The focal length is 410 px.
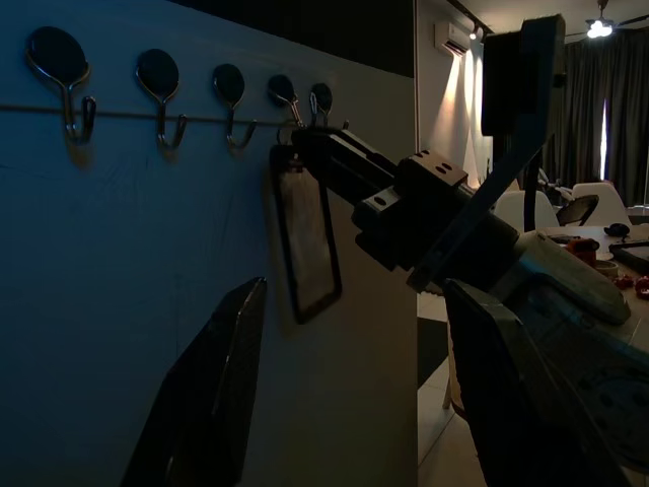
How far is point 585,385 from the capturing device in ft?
0.584

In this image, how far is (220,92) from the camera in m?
0.215

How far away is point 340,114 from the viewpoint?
31.0 centimetres

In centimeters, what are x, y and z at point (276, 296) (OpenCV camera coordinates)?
(-3.2, 3.2, 25.8)

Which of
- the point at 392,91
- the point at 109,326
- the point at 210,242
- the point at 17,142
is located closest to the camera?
the point at 17,142

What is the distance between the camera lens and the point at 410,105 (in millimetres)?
407

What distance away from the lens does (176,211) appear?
198 mm

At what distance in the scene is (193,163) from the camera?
20.5 cm

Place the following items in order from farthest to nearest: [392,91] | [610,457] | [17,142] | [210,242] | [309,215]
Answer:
[392,91], [309,215], [210,242], [17,142], [610,457]

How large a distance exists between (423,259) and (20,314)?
0.172m

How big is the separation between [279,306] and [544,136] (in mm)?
175

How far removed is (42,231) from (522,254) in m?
0.204

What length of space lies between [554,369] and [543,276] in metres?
0.125

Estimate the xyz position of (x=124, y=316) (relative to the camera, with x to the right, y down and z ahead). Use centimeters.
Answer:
(-9.0, 3.1, 17.8)

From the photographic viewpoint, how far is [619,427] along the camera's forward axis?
176 mm

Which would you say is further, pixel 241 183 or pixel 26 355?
pixel 241 183

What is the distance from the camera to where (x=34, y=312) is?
0.494ft

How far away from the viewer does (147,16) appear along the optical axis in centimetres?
18.4

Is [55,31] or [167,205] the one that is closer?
[55,31]

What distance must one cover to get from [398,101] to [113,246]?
11.83 inches

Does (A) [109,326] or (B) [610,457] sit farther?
(A) [109,326]

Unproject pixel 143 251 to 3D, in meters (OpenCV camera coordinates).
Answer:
(-0.084, 0.002, 0.185)

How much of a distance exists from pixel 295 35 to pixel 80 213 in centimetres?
18.4
